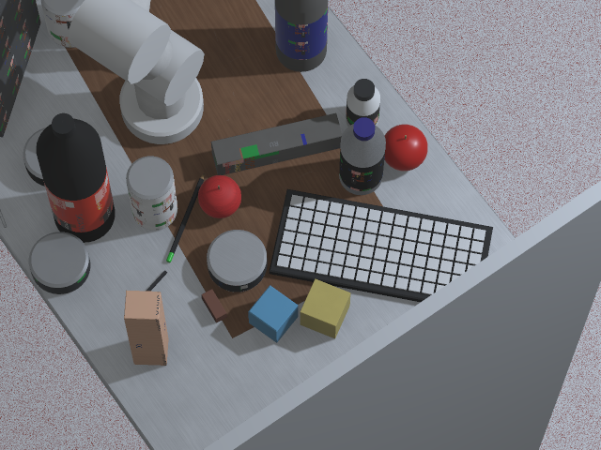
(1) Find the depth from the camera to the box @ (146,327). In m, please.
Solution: 2.88
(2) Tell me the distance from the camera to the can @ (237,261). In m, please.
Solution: 3.05
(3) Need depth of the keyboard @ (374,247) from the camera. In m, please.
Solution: 3.08
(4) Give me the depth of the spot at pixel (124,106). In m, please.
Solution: 3.14
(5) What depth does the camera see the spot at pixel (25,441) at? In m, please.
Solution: 3.94
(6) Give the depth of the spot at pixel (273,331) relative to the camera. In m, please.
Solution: 3.00
